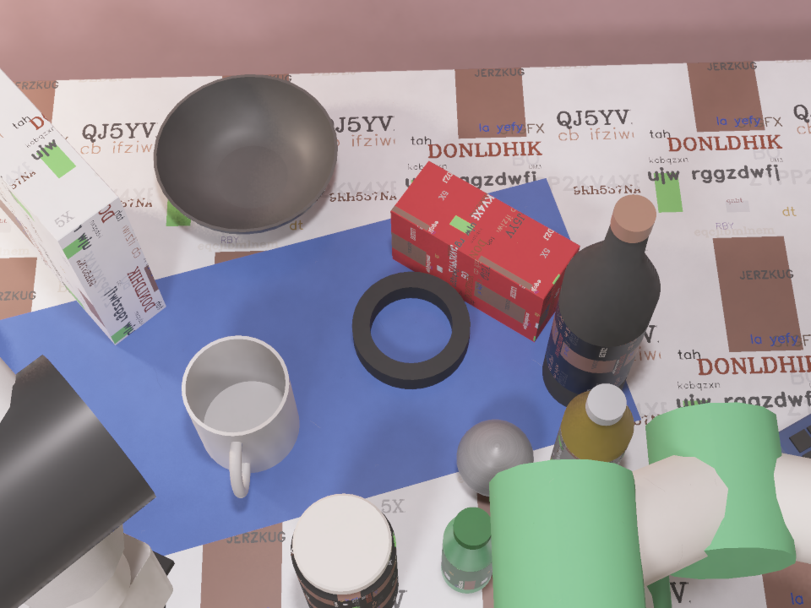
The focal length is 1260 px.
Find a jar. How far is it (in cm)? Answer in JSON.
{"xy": [345, 554], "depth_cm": 93.2}
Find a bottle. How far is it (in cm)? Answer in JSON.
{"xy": [467, 551], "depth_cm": 96.8}
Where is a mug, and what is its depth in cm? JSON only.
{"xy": [242, 402], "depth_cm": 114.0}
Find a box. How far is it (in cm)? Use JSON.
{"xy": [481, 249], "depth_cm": 110.1}
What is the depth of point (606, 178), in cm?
124.1
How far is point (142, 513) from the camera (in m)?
1.10
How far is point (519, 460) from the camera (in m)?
1.06
